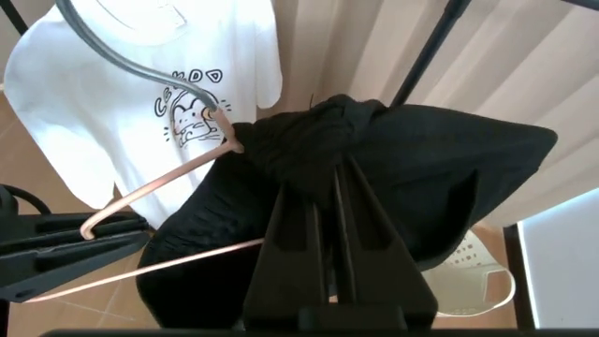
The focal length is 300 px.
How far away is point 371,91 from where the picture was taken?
3.341 feet

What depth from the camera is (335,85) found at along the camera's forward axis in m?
1.017

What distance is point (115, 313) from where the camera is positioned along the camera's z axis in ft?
3.423

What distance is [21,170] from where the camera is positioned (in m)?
1.116

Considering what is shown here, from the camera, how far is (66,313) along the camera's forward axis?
3.320ft

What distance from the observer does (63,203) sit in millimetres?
1089
